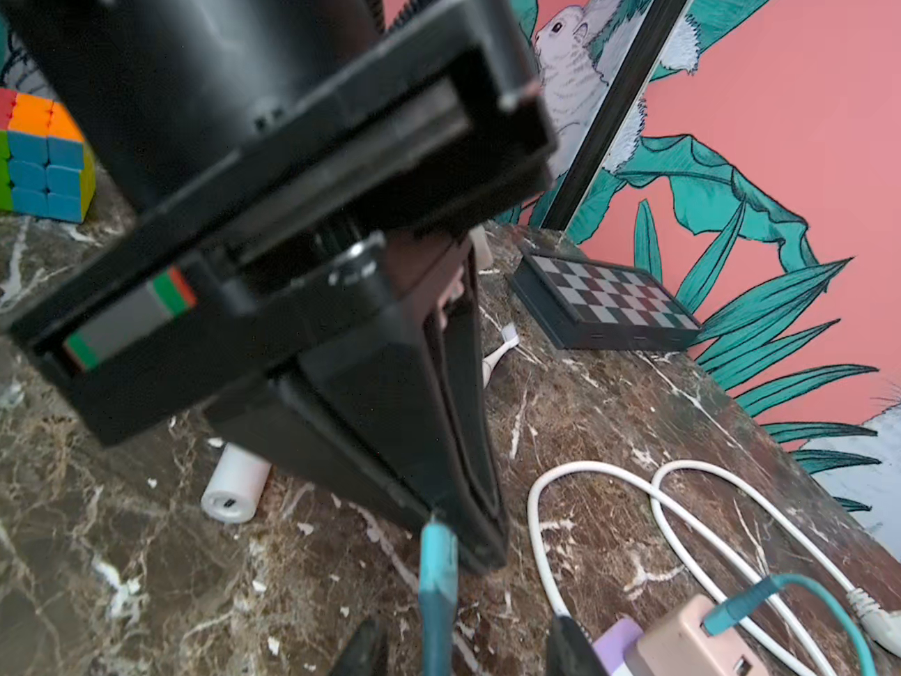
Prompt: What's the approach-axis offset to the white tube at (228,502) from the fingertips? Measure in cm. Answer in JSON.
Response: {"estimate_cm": 11.3}

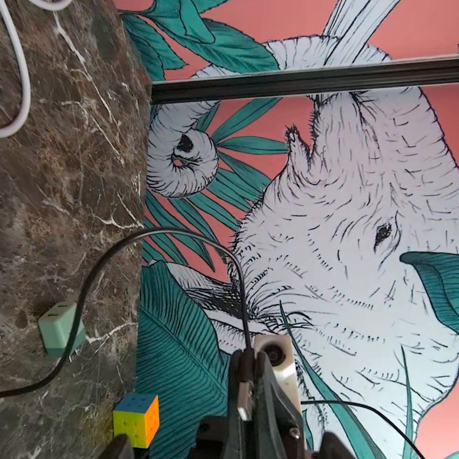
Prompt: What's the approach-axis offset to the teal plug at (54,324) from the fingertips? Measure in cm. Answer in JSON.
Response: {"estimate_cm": 21.1}

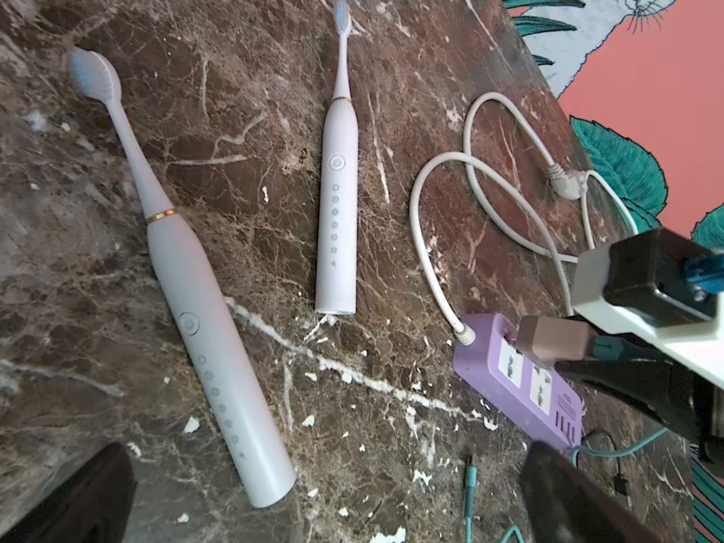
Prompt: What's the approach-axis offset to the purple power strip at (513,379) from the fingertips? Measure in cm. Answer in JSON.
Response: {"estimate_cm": 17.0}

